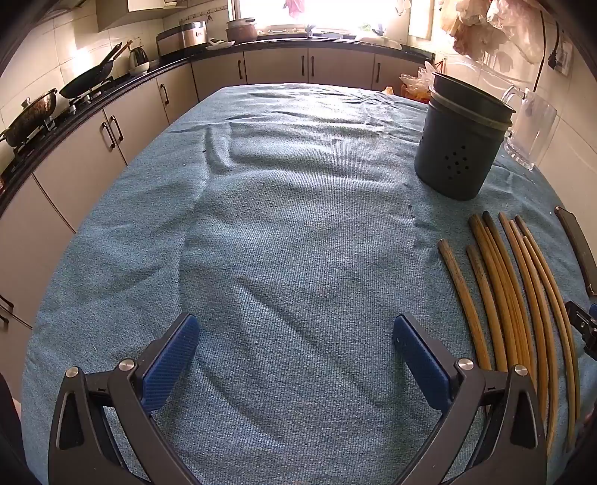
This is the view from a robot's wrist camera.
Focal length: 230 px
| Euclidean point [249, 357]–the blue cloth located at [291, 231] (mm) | 83 |
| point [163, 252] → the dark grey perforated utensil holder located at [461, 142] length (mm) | 240 |
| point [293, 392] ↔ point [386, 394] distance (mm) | 47 |
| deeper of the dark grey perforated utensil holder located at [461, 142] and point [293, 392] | dark grey perforated utensil holder located at [461, 142] |
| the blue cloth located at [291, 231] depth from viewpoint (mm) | 150 |
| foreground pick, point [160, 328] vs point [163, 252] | point [160, 328] |
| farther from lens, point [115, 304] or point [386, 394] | point [115, 304] |
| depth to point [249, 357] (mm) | 104 |
